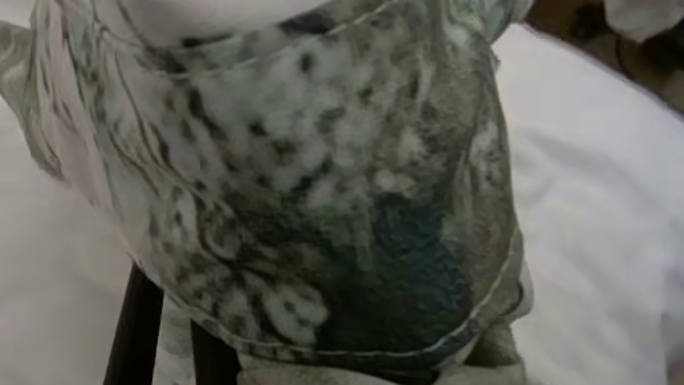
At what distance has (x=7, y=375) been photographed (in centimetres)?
41.1

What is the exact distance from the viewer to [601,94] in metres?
0.633

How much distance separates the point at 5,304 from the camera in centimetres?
42.9

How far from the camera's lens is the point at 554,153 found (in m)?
0.582

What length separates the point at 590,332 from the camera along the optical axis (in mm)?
535

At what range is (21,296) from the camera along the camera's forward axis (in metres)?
0.433

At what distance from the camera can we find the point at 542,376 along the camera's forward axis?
507 mm
